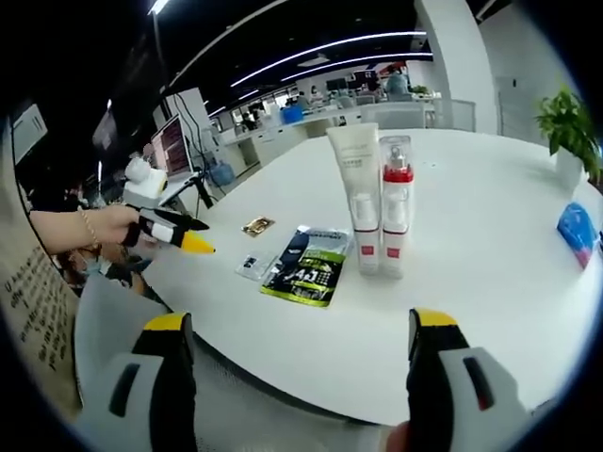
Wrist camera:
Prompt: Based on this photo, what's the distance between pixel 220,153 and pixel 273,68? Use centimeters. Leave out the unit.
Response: 291.2

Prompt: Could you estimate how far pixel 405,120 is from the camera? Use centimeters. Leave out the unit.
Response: 92.9

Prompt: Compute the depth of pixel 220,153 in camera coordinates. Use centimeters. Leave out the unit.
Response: 338.3

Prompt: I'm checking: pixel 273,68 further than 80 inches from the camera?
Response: Yes

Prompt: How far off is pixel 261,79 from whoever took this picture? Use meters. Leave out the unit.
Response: 4.249

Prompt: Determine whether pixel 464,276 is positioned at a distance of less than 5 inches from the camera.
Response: No

